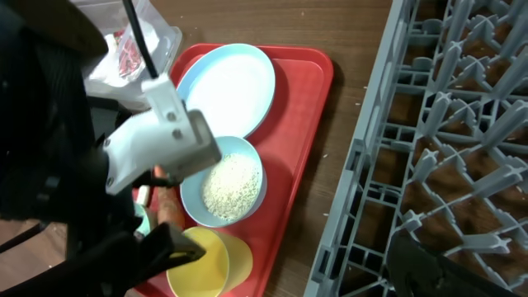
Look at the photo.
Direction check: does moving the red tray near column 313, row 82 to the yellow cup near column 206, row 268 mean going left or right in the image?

Left

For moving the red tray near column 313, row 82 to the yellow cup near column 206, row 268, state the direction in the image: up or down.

Down

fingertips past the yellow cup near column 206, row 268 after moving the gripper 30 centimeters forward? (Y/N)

Y

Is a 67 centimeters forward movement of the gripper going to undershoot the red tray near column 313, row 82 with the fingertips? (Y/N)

N

